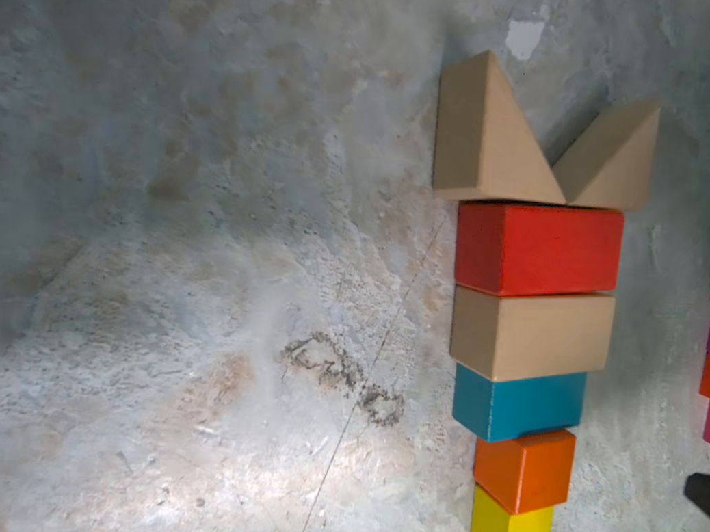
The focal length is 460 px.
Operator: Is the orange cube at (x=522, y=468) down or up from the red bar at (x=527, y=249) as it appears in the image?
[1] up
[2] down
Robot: 2
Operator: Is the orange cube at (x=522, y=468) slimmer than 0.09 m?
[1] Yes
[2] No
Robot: 1
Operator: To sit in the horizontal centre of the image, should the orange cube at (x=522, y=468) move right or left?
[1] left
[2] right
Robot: 1
